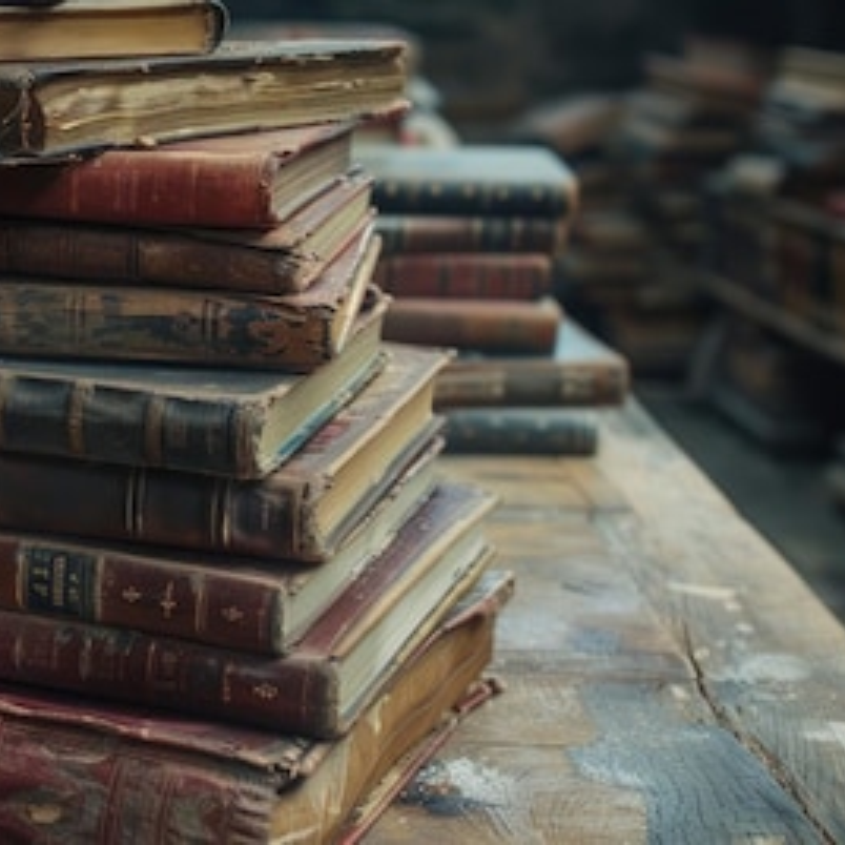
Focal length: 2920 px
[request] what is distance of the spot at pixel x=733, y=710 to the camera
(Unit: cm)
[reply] Its depth is about 119.7 cm.
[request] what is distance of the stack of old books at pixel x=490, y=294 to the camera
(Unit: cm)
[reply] Its depth is about 152.0 cm.
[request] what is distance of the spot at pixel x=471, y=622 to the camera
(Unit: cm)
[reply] Its depth is about 118.6 cm.
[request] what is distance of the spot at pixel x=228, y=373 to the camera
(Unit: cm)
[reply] Its depth is about 106.8 cm.
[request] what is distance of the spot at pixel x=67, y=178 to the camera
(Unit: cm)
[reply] Its depth is about 108.1 cm.
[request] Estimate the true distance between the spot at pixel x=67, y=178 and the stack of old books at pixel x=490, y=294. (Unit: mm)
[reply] Close to 496 mm.
